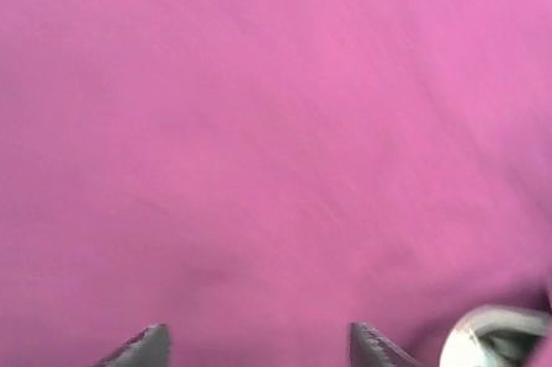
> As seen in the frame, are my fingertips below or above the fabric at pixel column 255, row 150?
below
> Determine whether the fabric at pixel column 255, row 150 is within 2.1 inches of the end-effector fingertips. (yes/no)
no
